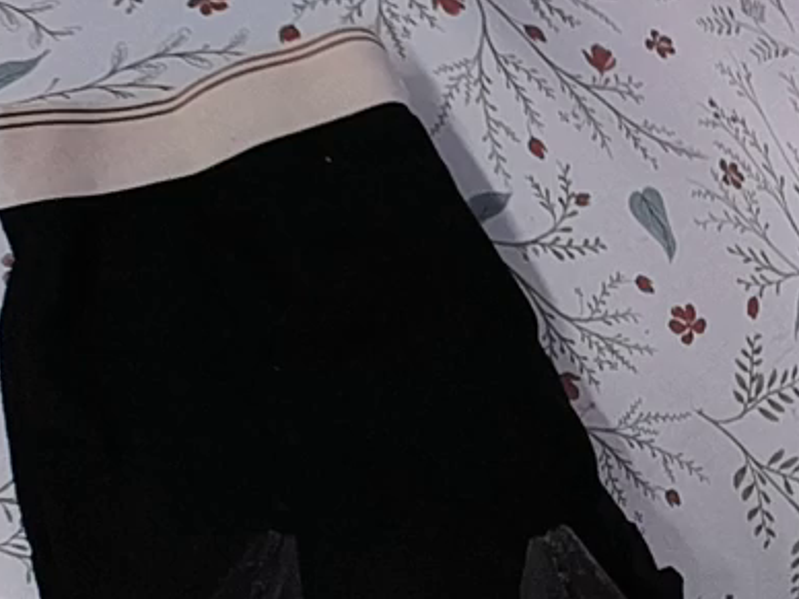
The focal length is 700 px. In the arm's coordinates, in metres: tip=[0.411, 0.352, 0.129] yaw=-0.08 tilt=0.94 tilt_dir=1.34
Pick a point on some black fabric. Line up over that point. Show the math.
Black fabric: at (279, 340)
Going straight down, the gripper lands at: (336, 548)
Offset right in the picture ≈ -0.019 m
Offset up in the picture ≈ 0.066 m
Picture right, in the arm's axes = (cos(yaw), sin(yaw)) = (cos(-0.08), sin(-0.08)) = (0.997, -0.080)
Picture up, in the arm's axes = (-sin(yaw), cos(yaw)) = (0.080, 0.997)
Move = offset right × picture right + offset up × picture up = -0.019 × (0.997, -0.080) + 0.066 × (0.080, 0.997) = (-0.014, 0.067) m
Goal = tip + move = (0.411, 0.352) + (-0.014, 0.067) = (0.397, 0.419) m
Length of the move = √((-0.014)² + 0.067²) = 0.068 m
Lined up before moving (within 0.02 m)? 0.068 ≥ 0.02, so no
